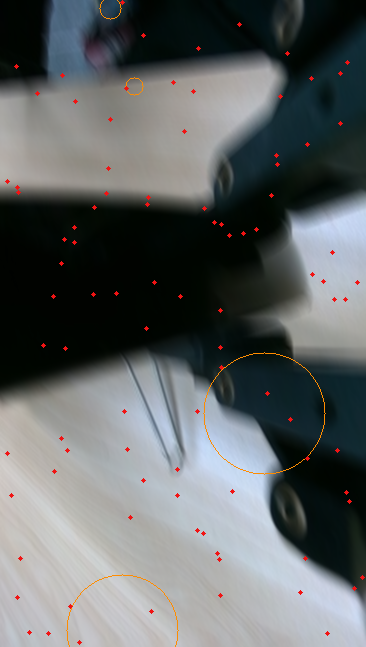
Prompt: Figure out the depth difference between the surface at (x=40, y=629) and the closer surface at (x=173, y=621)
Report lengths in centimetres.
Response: About 5.8 cm

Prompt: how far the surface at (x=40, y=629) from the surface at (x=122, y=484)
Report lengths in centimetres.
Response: About 14.0 cm

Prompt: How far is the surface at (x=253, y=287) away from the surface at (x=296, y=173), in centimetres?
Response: About 2.3 cm

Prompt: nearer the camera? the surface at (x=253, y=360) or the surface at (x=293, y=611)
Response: The surface at (x=253, y=360)

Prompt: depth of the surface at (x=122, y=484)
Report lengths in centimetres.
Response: About 20.0 cm

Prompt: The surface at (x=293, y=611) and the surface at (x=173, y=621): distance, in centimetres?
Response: About 7.1 cm

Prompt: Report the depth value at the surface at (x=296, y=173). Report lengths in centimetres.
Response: About 6.2 cm

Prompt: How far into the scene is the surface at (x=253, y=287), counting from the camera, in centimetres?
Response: About 7.2 cm

